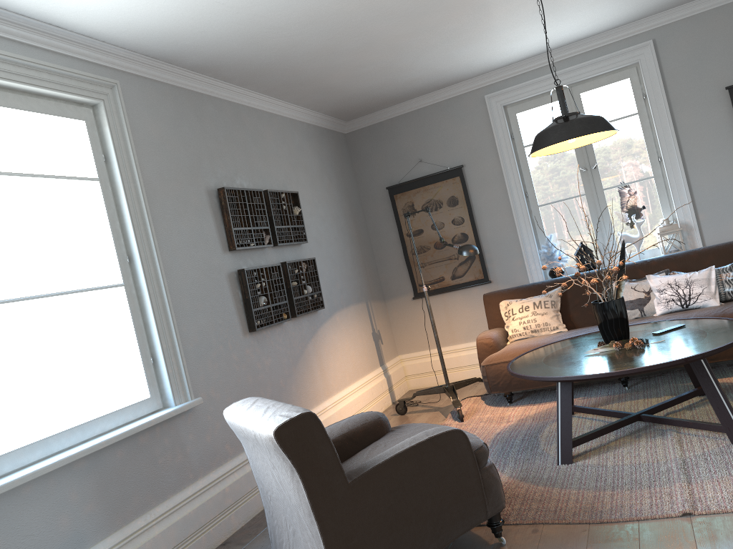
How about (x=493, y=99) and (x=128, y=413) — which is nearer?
(x=128, y=413)

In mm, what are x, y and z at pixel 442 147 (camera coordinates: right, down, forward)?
(724, -1167, 6026)

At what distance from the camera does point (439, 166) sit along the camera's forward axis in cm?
606

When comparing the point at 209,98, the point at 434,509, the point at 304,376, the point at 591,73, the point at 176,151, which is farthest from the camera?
the point at 591,73

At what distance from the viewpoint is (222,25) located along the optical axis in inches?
138

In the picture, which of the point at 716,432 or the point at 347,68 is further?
the point at 347,68

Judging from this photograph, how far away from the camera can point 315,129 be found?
5762 mm

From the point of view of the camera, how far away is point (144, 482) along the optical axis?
3055 mm

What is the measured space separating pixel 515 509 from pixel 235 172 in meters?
2.81

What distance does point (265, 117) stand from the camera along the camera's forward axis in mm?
4953

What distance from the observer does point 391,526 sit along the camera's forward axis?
7.63 ft

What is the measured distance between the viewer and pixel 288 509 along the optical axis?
8.09 feet

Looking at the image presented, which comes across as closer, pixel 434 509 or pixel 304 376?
pixel 434 509

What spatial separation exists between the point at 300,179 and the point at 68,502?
321 cm

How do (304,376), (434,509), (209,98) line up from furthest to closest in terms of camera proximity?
(304,376)
(209,98)
(434,509)

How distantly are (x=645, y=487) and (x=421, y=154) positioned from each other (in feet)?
13.0

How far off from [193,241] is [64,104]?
1.03 m

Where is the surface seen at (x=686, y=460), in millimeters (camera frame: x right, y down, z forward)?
(1508, 896, 2995)

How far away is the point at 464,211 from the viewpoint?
235 inches

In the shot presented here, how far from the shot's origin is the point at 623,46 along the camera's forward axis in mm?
5368

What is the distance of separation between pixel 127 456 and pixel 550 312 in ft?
10.8

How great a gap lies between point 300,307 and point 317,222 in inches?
38.5

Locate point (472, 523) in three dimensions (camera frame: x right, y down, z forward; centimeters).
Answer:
(42, 99, 249)
